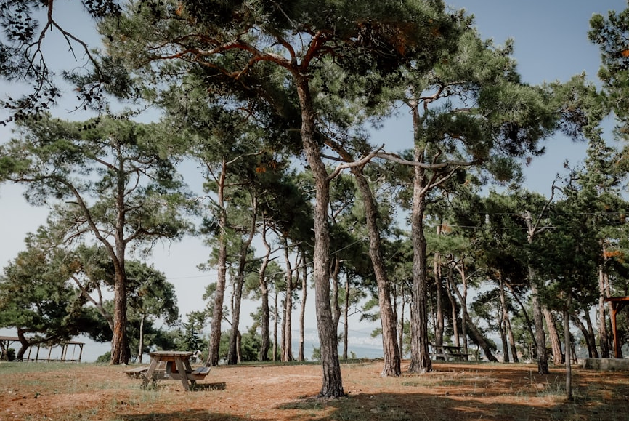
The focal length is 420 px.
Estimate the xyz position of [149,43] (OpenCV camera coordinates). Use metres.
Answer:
(-3.00, -3.04, 7.62)

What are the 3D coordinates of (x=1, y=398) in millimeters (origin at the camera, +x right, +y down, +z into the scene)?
(-4658, 2799, 6346)

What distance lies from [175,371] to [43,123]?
37.6 feet

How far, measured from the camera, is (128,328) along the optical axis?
1383 inches

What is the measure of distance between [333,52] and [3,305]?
24.2 m

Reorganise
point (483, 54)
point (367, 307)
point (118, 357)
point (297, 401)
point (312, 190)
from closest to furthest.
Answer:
1. point (297, 401)
2. point (483, 54)
3. point (118, 357)
4. point (312, 190)
5. point (367, 307)

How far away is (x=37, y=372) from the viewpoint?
35.0 feet

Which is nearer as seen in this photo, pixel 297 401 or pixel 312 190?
pixel 297 401

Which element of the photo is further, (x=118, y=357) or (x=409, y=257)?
(x=409, y=257)

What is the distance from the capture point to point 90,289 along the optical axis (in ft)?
79.3

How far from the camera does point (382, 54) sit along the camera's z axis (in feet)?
25.9

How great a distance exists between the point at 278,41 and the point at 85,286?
2188 cm

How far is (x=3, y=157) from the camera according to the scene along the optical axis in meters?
14.1

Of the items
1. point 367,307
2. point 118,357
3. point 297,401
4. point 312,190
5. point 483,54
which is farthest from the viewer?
point 367,307

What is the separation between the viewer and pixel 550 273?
8.01m

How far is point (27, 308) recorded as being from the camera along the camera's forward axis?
26.3 m

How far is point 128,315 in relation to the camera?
110 ft

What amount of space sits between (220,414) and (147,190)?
12896mm

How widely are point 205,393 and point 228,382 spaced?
6.46 feet

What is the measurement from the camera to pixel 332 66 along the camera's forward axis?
9.52m

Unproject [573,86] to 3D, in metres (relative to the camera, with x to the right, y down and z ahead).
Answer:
(6.58, -3.16, 10.59)

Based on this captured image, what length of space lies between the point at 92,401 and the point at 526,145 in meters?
9.94

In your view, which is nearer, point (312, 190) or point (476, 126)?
point (476, 126)
